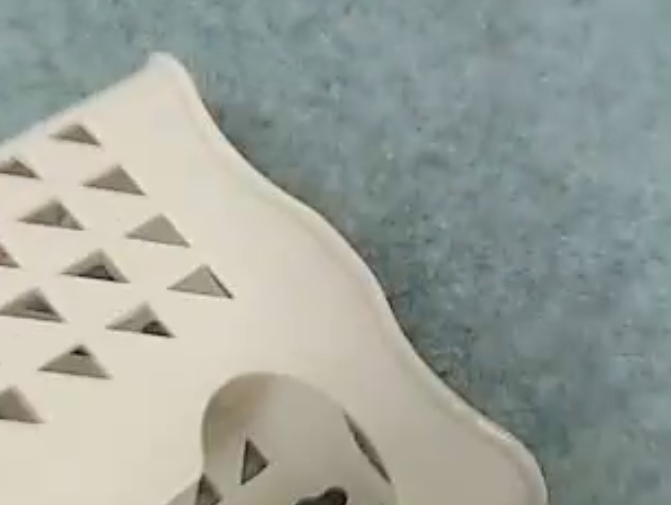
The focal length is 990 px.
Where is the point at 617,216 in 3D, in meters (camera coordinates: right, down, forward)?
(0.089, -0.012, 0.308)

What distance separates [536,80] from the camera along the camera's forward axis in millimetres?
328

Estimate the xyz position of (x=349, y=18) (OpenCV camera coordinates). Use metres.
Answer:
(0.005, -0.074, 0.329)

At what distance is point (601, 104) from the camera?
327 millimetres

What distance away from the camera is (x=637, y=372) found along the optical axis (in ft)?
0.936

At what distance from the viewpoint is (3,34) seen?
0.310m

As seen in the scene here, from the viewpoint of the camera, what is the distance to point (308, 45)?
1.059 ft

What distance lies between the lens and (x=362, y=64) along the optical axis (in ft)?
1.057

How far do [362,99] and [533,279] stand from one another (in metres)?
0.078

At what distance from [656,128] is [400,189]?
0.304ft

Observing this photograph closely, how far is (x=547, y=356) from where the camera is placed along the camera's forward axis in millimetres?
284

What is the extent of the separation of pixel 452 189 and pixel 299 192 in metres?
0.047

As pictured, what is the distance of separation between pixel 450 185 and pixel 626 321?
0.068 meters

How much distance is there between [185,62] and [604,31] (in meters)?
0.140

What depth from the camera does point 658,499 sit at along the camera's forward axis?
0.269 metres

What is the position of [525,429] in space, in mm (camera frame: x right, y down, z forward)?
(53, 50, 274)

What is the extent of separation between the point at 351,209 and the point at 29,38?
105mm

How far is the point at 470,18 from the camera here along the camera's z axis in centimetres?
33.6
